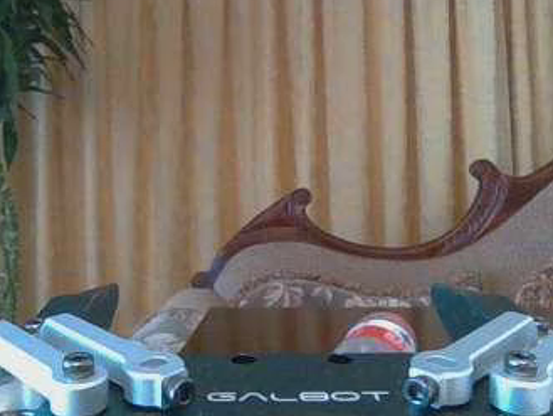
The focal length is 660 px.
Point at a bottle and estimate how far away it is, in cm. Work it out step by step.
Location: (384, 332)
Edge pixels: (347, 332), (414, 332)
Span in the image = 414 - 347 = 67 px
Real span ~ 5.8 cm
Depth = focal length * real span / span in the image = 660 * 5.8 / 67 = 57.1 cm
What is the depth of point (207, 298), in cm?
190.6
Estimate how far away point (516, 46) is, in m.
2.499
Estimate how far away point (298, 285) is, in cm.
179.9
